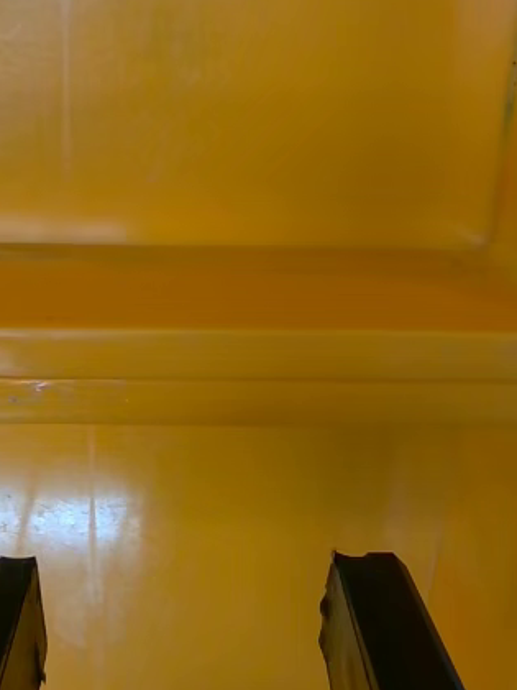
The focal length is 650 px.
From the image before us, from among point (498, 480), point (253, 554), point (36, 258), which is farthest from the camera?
point (253, 554)

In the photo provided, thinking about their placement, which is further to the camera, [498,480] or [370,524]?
[370,524]

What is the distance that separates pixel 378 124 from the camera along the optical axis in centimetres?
22.0

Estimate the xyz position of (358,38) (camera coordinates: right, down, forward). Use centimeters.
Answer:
(3.3, -10.1, 20.8)

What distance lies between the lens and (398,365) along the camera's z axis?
186 millimetres

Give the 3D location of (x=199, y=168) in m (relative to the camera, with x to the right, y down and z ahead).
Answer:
(-0.020, -0.061, 0.219)

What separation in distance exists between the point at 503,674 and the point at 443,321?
14.2cm

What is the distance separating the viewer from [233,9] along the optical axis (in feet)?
0.653

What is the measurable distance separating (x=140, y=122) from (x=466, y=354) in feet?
0.414

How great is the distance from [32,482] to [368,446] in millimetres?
138

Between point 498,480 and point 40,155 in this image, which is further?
point 498,480

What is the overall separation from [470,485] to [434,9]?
0.179m

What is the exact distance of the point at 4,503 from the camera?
26.5 cm

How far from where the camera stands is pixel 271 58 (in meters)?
0.207

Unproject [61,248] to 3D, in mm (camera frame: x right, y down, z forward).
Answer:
(-70, -34, 222)

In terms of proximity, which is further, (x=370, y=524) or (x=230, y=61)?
(x=370, y=524)

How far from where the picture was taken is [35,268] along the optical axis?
21.0 centimetres

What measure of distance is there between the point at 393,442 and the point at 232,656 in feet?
0.419

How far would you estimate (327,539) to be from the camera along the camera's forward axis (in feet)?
0.952

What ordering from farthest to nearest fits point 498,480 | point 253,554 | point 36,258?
point 253,554
point 498,480
point 36,258

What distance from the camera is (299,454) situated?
10.68 inches

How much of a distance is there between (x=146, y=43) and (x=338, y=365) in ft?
0.394

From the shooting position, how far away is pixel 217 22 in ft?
0.656
